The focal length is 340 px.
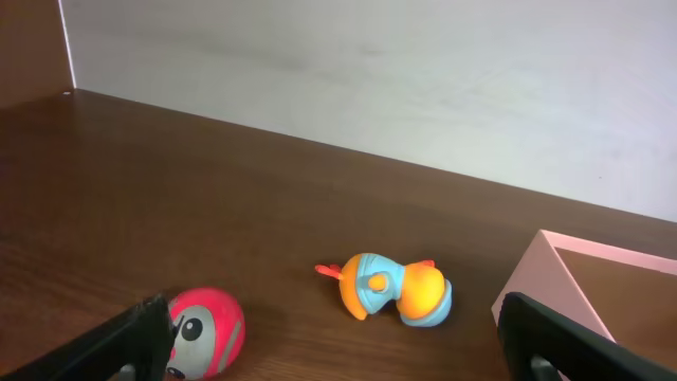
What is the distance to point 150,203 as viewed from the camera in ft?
1.285

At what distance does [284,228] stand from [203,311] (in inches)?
7.27

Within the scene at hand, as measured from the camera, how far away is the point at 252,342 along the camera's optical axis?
26.7 cm

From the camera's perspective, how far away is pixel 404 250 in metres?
0.402

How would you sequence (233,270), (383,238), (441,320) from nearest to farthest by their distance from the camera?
(441,320), (233,270), (383,238)

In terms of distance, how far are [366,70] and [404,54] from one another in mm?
64

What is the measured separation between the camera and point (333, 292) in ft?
1.072

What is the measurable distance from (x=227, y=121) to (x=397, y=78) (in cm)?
31.2

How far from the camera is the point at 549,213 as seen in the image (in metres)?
0.547

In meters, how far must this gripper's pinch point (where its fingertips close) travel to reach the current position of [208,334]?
0.149

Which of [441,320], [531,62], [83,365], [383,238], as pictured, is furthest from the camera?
[531,62]

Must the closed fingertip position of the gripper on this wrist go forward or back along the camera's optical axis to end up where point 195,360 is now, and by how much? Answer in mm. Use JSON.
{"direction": "forward", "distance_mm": 109}

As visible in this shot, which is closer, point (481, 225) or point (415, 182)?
point (481, 225)

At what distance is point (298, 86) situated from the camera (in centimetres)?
58.3

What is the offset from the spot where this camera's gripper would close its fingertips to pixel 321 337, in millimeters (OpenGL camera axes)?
(-14, -86, -186)

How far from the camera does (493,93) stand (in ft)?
1.798

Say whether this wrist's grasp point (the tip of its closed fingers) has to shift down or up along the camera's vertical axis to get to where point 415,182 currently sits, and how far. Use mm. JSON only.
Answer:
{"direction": "up", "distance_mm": 48}

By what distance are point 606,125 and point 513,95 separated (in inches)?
6.27

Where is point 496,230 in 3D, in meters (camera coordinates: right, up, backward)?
(0.219, -0.054, -0.478)

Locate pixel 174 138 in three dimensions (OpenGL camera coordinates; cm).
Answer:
(-26.3, 8.4, -54.3)

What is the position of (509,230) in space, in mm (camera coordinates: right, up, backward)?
(240, -55, -484)

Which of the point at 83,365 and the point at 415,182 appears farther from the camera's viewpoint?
the point at 415,182

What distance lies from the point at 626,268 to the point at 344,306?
25.0cm

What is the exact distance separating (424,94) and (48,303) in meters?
0.533

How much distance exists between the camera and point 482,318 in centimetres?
33.2

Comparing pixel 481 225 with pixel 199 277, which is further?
pixel 481 225

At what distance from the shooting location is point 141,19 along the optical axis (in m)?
0.564
